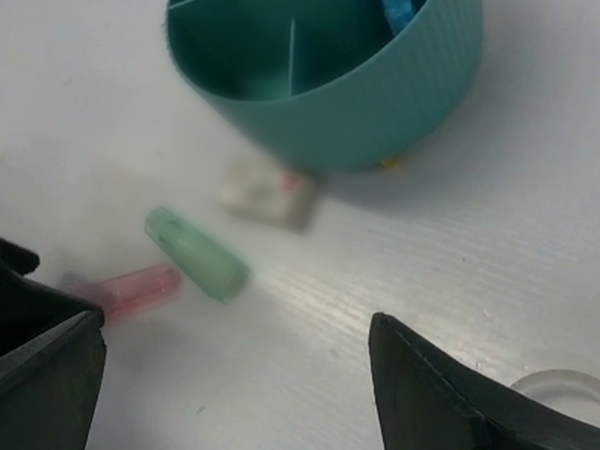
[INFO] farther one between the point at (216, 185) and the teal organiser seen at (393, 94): The point at (216, 185).
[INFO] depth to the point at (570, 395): 9.8 in.
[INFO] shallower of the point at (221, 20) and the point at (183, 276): The point at (221, 20).
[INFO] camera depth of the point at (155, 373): 13.4 in.
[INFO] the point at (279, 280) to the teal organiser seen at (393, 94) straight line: 4.9 in.
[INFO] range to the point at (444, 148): 12.4 in.
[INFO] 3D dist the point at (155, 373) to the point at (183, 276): 2.4 in.
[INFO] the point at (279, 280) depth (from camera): 12.9 in.
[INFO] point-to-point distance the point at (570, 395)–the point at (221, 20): 9.5 in.
